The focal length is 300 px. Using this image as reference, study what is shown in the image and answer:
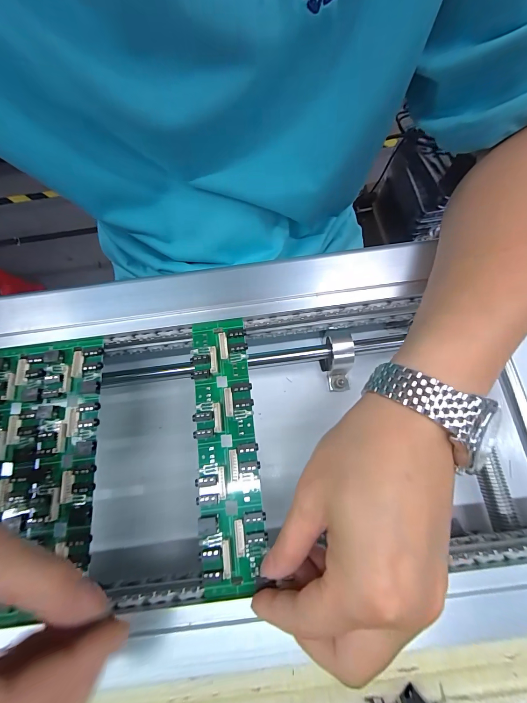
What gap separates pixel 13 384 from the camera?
0.751 ft

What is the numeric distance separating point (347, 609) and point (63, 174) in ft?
1.174

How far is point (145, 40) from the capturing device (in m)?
0.176

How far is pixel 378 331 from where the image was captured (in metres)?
0.348

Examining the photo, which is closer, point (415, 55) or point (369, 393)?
point (369, 393)

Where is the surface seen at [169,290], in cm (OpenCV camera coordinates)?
(-13.1, -8.6, 41.6)

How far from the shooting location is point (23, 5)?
160 millimetres

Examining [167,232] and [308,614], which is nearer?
[308,614]

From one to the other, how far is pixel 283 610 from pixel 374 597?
56 mm

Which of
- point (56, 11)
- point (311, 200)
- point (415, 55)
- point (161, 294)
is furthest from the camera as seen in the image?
point (161, 294)

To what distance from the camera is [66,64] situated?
7.28 inches

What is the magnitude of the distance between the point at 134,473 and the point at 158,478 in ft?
0.080

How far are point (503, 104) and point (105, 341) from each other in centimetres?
33.0

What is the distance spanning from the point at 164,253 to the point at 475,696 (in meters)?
0.433

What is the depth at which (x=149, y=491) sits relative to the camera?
0.297 meters

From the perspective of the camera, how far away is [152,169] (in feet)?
0.933

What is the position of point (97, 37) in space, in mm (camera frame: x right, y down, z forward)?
(-97, -183, 173)

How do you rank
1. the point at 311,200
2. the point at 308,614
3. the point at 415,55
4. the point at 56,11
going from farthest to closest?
the point at 311,200 → the point at 415,55 → the point at 56,11 → the point at 308,614

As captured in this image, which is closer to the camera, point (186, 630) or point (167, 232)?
point (186, 630)

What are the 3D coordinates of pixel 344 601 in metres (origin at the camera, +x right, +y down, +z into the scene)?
(0.032, 0.099, 0.117)

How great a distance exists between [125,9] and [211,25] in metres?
0.047

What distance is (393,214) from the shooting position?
23.94 inches

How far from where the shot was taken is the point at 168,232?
34.0 cm
